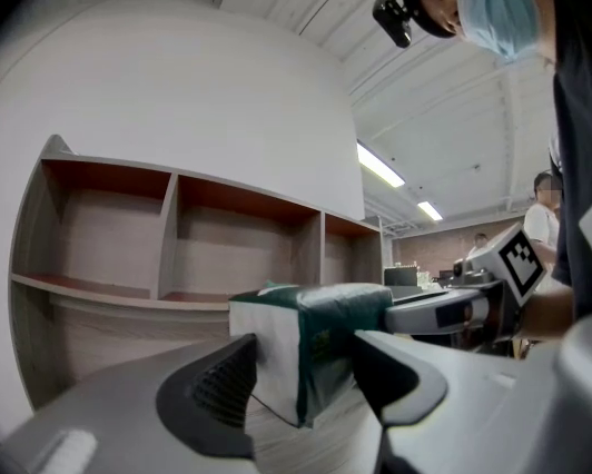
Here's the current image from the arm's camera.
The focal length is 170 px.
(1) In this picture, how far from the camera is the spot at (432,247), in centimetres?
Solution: Close to 376 cm.
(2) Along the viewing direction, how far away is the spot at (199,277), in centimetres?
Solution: About 34 cm from the camera.
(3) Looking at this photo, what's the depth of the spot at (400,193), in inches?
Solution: About 112 in.
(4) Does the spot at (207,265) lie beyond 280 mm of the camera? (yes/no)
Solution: yes
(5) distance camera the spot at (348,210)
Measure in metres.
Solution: I'd estimate 0.66 m.
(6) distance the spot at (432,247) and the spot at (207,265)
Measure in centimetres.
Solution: Around 516 cm, point to point.
